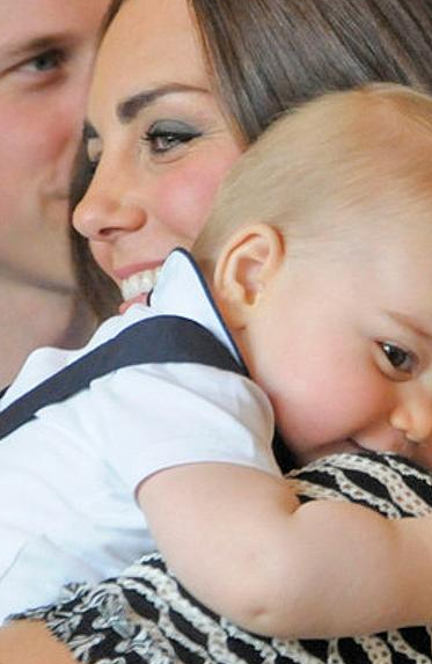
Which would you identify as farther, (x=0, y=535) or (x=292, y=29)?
(x=292, y=29)

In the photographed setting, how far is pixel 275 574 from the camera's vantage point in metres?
2.08

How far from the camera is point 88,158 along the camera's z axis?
11.3ft

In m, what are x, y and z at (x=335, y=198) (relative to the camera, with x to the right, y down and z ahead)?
(0.08, -0.09, 2.47)

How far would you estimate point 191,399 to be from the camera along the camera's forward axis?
223 centimetres

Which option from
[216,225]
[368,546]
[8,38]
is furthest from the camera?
[8,38]

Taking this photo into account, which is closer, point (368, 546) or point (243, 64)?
point (368, 546)

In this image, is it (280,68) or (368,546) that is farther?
(280,68)

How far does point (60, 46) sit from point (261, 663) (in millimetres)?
2566

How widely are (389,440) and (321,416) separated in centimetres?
8

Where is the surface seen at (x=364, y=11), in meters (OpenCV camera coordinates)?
(0.12, -0.25, 2.90)

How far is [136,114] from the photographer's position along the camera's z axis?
2987mm

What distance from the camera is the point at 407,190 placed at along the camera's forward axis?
2.46 meters

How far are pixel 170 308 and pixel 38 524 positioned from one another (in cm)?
21

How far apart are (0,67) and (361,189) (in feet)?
7.52

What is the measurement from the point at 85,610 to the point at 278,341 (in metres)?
0.32

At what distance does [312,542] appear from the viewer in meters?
2.10

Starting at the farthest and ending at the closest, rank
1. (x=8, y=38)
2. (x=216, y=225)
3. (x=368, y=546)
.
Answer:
(x=8, y=38) > (x=216, y=225) > (x=368, y=546)

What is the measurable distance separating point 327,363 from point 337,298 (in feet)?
0.14

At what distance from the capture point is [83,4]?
4.60m

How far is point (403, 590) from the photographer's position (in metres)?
2.17

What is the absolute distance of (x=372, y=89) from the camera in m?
2.71

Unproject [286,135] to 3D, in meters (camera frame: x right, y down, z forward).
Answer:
(0.05, -0.14, 2.60)
